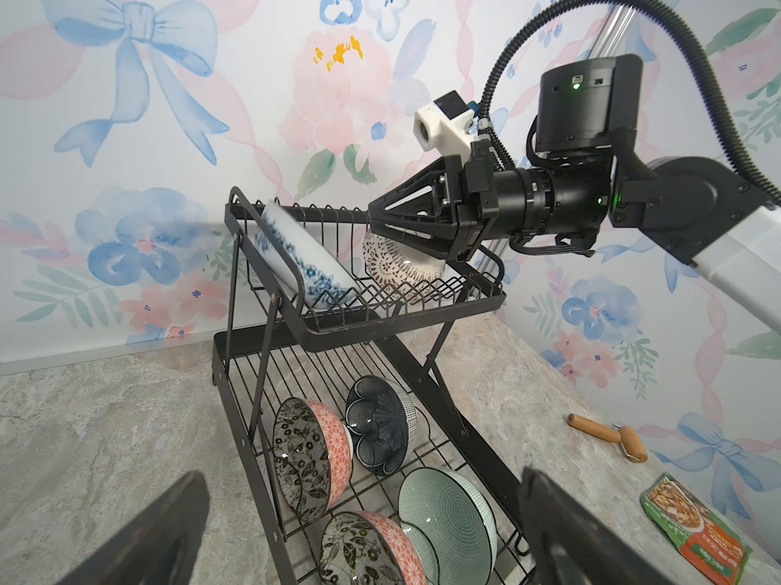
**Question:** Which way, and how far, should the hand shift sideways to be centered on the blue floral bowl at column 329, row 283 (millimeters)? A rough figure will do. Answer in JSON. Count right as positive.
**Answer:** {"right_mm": -31}

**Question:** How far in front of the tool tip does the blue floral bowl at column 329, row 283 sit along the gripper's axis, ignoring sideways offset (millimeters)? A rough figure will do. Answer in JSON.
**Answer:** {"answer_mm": 188}

